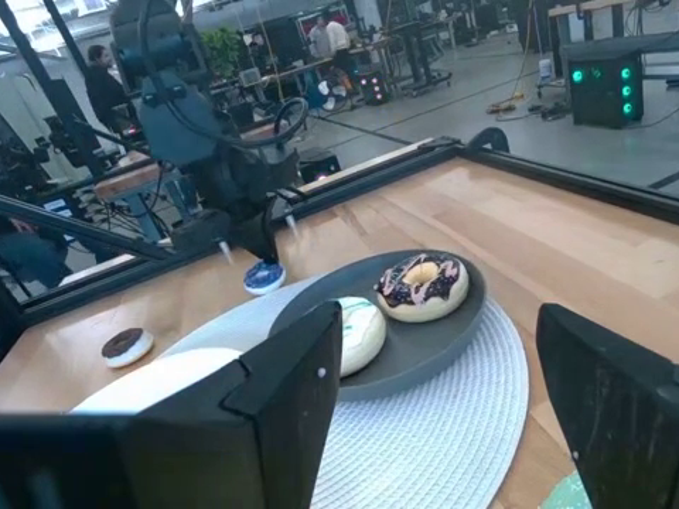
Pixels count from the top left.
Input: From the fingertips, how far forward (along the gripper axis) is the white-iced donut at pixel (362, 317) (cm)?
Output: It's 22.1 cm.
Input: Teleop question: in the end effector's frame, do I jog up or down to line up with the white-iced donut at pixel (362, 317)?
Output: You'd move down.
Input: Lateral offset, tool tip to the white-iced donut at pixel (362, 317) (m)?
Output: 0.040 m left, roughly.
